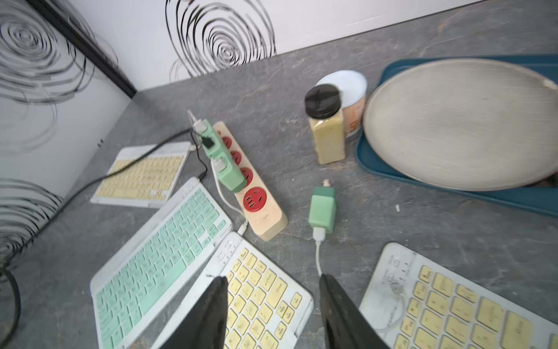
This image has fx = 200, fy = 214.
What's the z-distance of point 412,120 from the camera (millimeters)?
It's roughly 277 mm from the lens.
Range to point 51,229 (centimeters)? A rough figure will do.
About 47 cm.
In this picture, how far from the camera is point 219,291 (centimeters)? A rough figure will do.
Somewhere near 8 cm.
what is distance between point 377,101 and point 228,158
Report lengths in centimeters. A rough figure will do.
It comes to 24 cm.
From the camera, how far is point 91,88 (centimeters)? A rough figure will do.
The camera is 64 cm from point 91,88.
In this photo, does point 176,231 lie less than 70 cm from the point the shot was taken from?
yes
